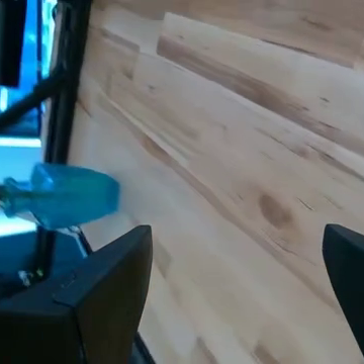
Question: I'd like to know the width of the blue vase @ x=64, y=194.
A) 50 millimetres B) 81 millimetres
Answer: B)

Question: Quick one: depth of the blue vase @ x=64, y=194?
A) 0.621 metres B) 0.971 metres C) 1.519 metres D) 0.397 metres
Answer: D)

